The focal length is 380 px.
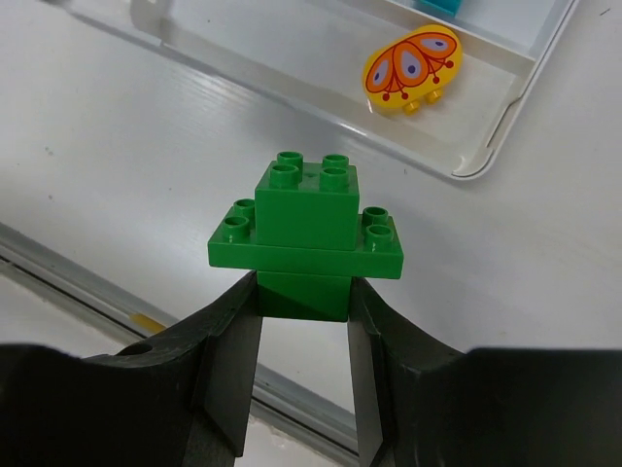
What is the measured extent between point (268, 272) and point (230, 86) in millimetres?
216

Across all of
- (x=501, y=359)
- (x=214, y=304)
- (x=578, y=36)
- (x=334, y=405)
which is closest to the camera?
(x=501, y=359)

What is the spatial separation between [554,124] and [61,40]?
390 mm

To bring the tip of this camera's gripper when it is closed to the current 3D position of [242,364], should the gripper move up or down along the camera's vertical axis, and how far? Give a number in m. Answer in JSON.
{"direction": "down", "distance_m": 0.018}

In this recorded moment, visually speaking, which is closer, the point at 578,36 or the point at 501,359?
the point at 501,359

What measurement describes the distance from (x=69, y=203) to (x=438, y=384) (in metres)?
0.379

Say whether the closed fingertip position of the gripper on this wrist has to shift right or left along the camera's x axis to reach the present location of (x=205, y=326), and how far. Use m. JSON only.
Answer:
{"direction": "left", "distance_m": 0.021}

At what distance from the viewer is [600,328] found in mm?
273

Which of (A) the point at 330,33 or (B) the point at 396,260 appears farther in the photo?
(A) the point at 330,33

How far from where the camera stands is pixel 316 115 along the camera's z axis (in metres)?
0.284

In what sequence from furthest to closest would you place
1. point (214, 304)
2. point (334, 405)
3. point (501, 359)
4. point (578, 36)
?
point (334, 405), point (578, 36), point (214, 304), point (501, 359)

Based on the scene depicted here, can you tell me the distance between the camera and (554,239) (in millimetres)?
270

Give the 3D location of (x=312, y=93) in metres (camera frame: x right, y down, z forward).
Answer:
(-0.005, -0.101, 0.282)

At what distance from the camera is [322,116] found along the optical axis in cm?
28.3

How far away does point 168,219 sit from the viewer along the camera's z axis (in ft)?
1.052

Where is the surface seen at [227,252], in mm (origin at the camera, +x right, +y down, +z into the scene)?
(-30, 7, 123)

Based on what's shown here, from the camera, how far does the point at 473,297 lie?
285 millimetres

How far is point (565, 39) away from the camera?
25.1 centimetres

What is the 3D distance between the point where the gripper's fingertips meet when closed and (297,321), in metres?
0.174

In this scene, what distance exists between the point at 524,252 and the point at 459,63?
140 millimetres

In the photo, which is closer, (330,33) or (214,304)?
(214,304)

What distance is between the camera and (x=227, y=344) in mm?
91

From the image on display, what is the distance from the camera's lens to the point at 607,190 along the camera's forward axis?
0.851 feet

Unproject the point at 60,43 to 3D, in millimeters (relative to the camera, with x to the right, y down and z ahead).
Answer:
(-216, -156, 315)

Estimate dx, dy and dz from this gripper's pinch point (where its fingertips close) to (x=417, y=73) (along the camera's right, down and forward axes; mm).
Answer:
(67, -117, 88)

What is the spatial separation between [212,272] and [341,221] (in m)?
0.229

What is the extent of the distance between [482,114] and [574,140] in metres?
0.065
